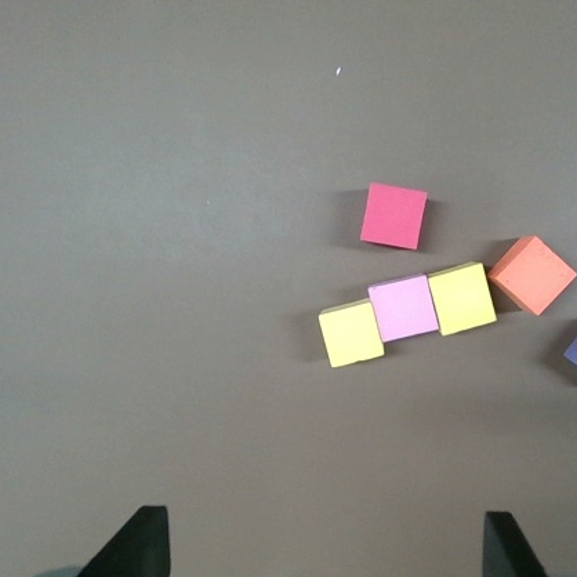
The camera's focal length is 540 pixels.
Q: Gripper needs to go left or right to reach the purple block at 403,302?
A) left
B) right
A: B) right
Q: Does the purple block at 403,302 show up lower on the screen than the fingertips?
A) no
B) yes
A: A) no
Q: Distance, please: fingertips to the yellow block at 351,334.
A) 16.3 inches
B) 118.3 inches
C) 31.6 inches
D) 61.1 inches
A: A) 16.3 inches
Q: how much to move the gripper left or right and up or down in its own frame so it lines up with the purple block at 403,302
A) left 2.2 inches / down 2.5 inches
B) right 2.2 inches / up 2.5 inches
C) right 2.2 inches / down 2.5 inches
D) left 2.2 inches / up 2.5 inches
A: B) right 2.2 inches / up 2.5 inches
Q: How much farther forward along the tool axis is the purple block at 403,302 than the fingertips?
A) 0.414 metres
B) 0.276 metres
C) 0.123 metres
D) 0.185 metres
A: A) 0.414 metres
